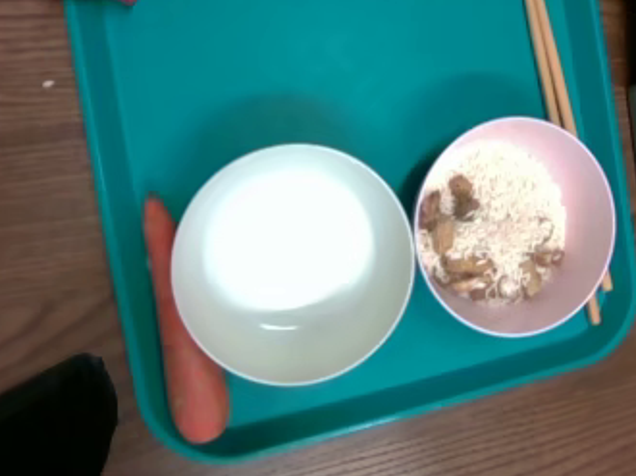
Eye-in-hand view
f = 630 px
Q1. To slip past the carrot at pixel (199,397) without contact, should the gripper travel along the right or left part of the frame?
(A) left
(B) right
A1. B

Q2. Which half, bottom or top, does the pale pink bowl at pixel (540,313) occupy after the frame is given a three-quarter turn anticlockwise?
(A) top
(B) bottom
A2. B

